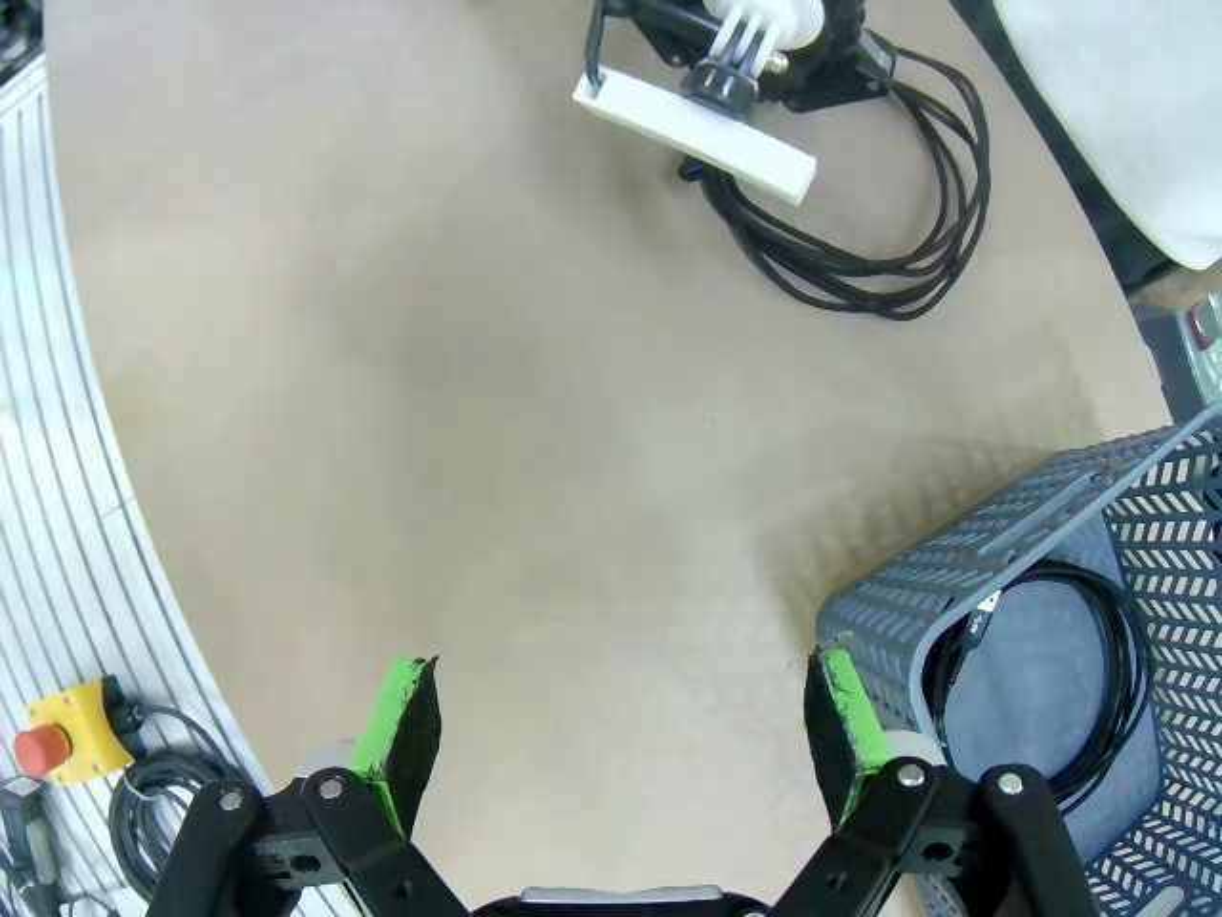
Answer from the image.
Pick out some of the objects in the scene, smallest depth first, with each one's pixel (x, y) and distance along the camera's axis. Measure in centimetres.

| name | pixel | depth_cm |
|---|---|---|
| gray plastic basket | [1144, 511] | 31.2 |
| coiled black cable | [816, 272] | 33.9 |
| coiled black cable | [1127, 667] | 34.0 |
| coiled black cable | [142, 841] | 43.4 |

